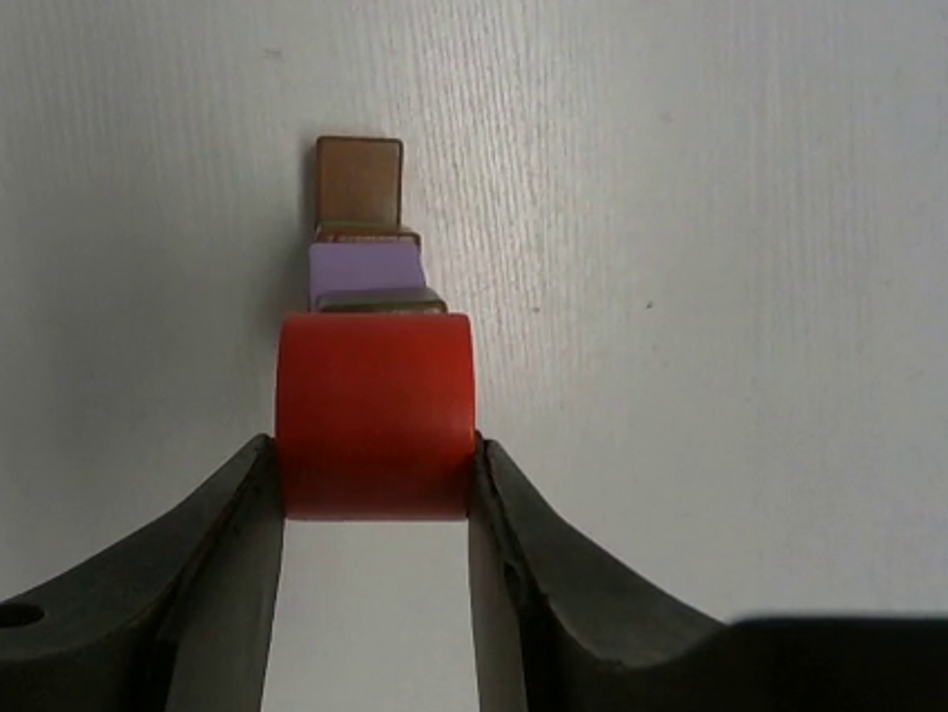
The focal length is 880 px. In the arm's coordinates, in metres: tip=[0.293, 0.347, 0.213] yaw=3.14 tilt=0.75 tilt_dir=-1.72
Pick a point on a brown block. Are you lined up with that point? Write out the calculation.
Brown block: pixel (358, 170)
Going straight down, the gripper lands at: (378, 454)
Gap right in the image ~ 0.008 m (as if seen from straight overhead; perspective puts the point's pixel left of the landing spot)
Gap up in the image ~ 0.058 m
Image right, in the arm's axes = (cos(yaw), sin(yaw)) = (cos(3.14), sin(3.14)) = (-1.000, 0.002)
Image up, in the arm's axes = (-sin(yaw), cos(yaw)) = (-0.002, -1.000)
Move = gap right * image right + gap up * image up = 0.008 * (-1.000, 0.002) + 0.058 * (-0.002, -1.000) = (-0.008, -0.058) m
Target = tip + move = (0.293, 0.347) + (-0.008, -0.058) = (0.285, 0.289) m
Distance to move = sqrt((-0.008)**2 + (-0.058)**2) = 0.059 m
Lined up (within 0.02 m)? 0.059 >= 0.02, so no
